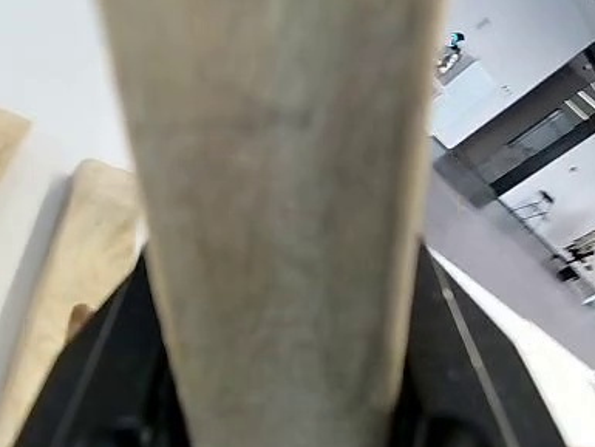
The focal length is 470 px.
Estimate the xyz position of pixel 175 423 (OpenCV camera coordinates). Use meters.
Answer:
(-0.015, 0.024, 0.056)

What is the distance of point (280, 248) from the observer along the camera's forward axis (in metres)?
0.051

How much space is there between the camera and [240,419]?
58 mm

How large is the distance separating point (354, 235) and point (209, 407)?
28 millimetres

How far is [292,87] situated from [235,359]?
32mm

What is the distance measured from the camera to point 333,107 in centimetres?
4.4

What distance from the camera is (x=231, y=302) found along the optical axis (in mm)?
53

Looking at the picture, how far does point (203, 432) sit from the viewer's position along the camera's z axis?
5.9 centimetres

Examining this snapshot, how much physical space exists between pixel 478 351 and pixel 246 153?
3.8 cm

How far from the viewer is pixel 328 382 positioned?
57mm

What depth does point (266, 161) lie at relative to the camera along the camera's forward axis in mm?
46

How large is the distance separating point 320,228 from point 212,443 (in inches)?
1.26

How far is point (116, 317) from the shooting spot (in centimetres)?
6.1

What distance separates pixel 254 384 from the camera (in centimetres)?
5.7

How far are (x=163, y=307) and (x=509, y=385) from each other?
41 millimetres

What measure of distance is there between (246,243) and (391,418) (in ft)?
0.094

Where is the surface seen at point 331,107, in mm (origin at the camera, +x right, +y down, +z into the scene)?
(3, -11, 44)

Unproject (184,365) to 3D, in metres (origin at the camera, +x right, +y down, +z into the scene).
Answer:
(-0.013, 0.017, 0.056)
